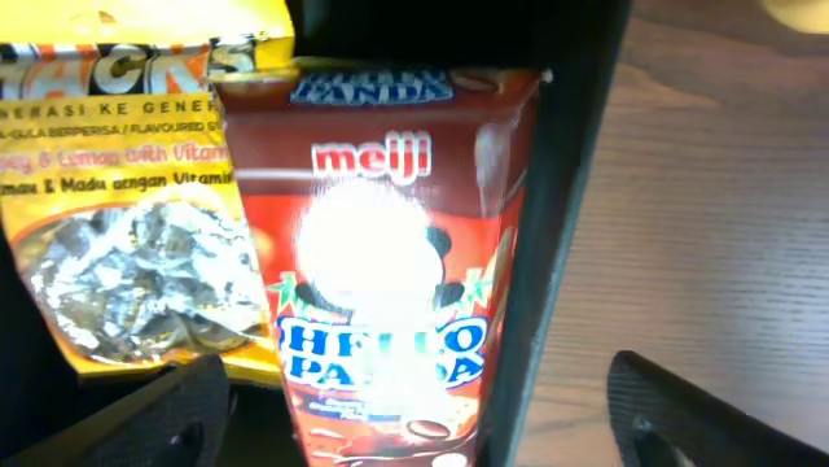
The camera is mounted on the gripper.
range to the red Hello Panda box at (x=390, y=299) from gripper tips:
2.1 centimetres
